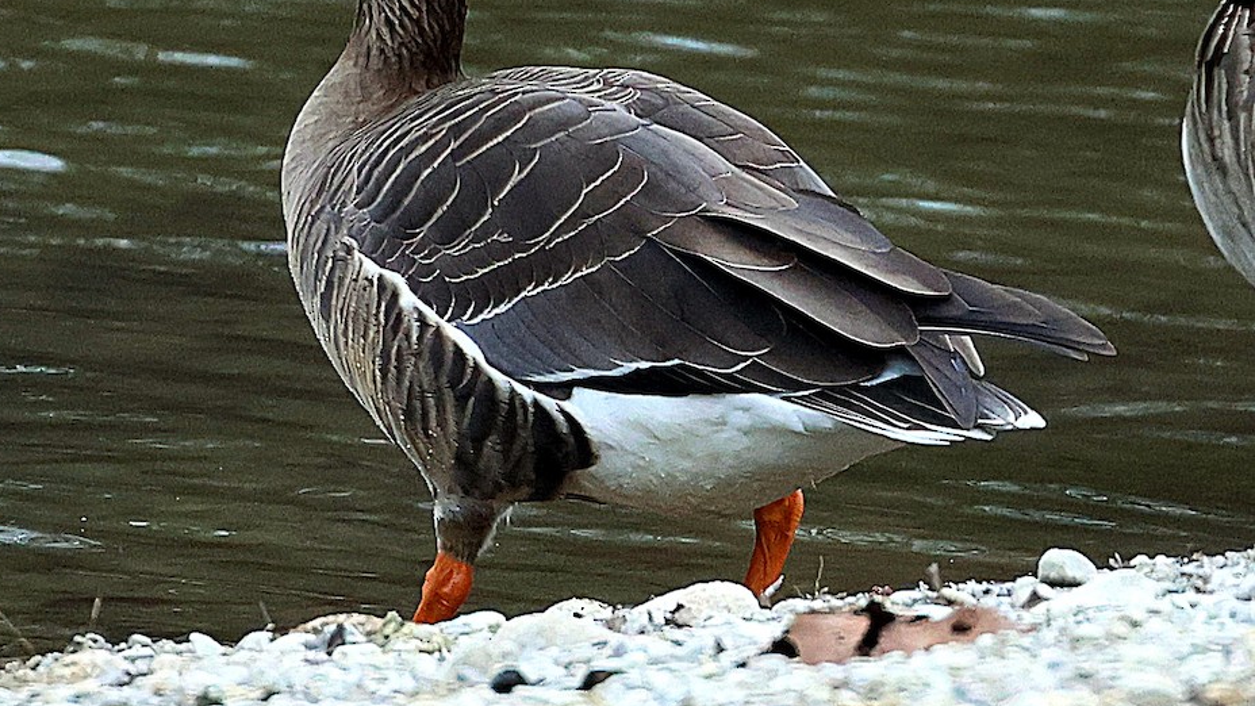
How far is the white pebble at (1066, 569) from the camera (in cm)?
1332.0
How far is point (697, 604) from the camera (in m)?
13.016
